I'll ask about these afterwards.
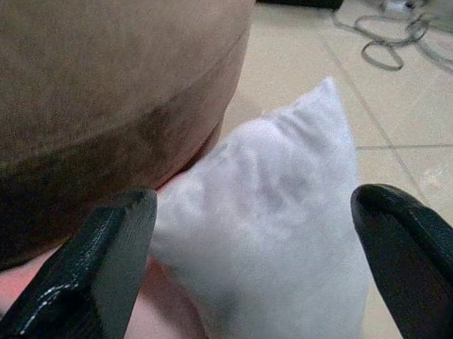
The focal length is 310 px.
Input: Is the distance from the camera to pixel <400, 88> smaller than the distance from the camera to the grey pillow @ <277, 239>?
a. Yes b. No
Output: b
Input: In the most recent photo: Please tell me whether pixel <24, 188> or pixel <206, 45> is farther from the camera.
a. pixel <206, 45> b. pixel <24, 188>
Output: a
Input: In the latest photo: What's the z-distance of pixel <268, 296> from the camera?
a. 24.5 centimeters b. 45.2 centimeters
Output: a
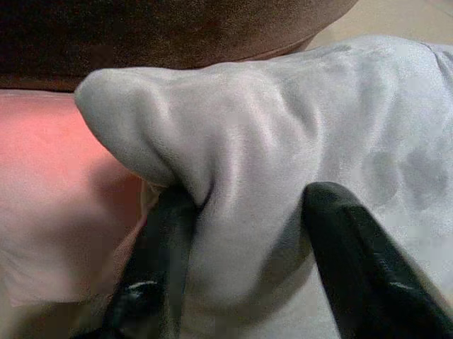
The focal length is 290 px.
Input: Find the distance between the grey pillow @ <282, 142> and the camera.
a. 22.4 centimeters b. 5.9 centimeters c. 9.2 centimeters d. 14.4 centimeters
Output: c
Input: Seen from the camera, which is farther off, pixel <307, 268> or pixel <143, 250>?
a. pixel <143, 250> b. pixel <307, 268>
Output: b
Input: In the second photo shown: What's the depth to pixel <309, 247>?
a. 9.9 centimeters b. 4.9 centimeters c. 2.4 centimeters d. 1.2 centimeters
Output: a
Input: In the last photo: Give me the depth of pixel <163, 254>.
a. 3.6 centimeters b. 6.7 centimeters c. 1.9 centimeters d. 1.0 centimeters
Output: b
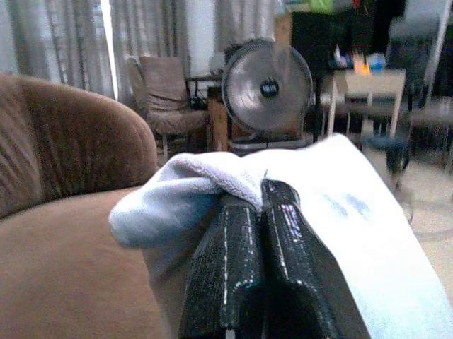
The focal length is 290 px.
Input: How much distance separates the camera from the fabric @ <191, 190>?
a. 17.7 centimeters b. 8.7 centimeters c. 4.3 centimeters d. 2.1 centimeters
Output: b
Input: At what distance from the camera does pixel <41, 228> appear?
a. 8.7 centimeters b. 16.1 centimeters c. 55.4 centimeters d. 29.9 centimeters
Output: c
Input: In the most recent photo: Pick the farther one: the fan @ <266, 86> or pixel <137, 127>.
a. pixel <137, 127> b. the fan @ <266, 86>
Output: b
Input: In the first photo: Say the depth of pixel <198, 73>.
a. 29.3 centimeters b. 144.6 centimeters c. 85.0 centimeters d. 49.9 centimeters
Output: a
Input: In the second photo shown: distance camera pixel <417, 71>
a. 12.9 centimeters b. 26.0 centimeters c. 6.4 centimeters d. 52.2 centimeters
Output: a
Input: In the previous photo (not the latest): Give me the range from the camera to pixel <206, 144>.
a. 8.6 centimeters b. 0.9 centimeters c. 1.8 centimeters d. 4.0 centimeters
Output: a
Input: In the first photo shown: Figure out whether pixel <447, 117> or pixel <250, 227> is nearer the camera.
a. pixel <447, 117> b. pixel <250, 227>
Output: b
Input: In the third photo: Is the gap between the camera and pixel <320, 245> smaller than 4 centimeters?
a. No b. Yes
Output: a
